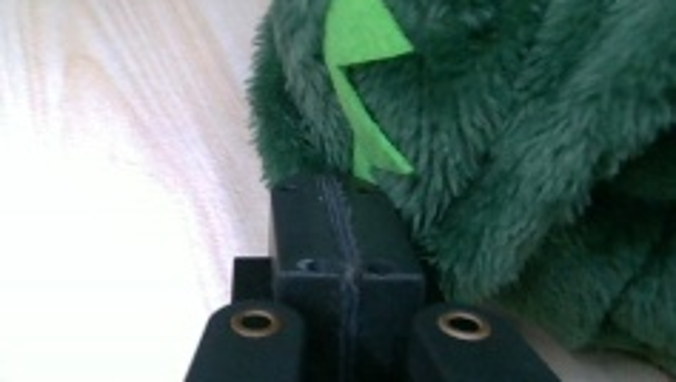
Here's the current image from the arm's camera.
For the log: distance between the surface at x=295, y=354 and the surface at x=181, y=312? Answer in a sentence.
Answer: It comes to 2.8 inches.
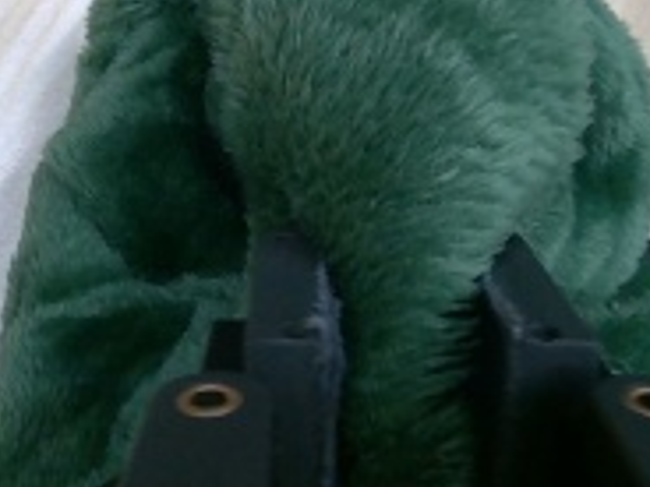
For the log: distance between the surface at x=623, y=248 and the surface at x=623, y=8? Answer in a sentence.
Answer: It comes to 5.1 inches.
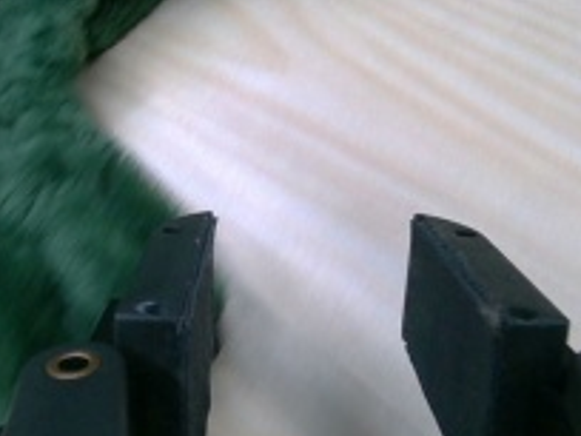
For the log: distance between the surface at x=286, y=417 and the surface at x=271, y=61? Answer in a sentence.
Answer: It comes to 4.0 inches.
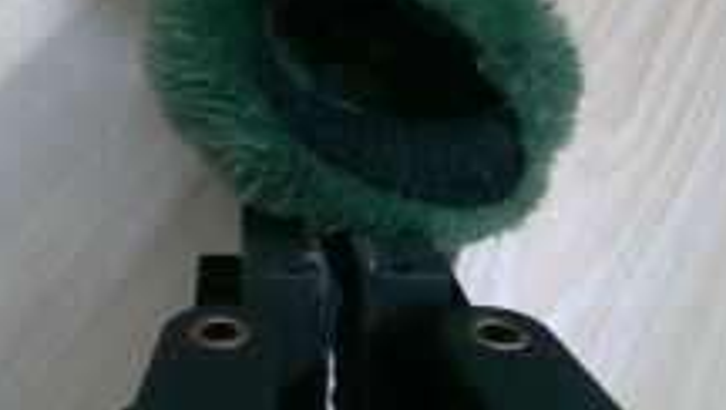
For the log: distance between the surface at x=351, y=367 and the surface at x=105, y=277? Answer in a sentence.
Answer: It comes to 2.2 inches.
